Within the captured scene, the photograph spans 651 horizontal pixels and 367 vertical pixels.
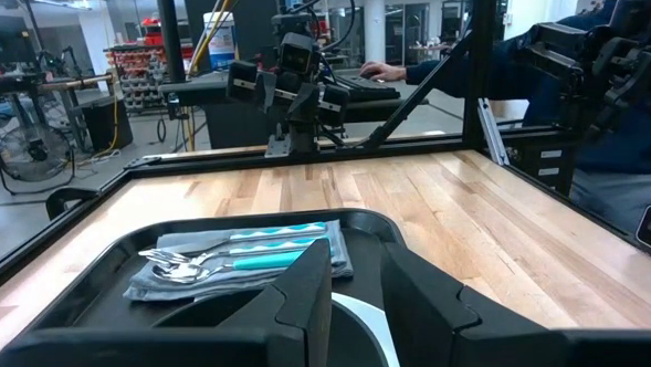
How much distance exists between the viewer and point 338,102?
1.964ft

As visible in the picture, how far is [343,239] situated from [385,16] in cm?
401.4

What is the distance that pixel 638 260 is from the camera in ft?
1.221

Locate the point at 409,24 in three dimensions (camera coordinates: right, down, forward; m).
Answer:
(0.929, -1.757, 3.998)

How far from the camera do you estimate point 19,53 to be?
3.080 m

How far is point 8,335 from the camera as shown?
0.327 metres

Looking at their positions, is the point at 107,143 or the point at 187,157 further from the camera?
the point at 107,143

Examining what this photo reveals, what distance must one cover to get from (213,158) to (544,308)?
0.646 metres

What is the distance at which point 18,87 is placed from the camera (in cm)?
298.4

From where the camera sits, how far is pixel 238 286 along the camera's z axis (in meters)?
0.352

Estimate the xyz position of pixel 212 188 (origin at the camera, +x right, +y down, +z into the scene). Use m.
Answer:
(-0.200, 0.009, 0.633)

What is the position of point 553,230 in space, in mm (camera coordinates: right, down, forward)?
(279, 58, 436)

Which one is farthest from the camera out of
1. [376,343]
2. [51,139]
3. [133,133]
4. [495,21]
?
[133,133]

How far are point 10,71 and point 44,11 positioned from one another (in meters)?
1.340

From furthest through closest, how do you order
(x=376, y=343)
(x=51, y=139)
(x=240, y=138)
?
1. (x=51, y=139)
2. (x=240, y=138)
3. (x=376, y=343)

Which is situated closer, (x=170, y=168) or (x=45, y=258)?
(x=45, y=258)

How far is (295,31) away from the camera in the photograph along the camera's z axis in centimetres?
56.6

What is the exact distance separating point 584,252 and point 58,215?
73.0 cm

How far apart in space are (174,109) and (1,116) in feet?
11.020

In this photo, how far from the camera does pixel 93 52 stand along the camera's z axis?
4316mm

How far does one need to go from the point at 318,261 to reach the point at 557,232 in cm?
44.6

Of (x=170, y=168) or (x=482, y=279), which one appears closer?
(x=482, y=279)

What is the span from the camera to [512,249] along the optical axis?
1.335 ft
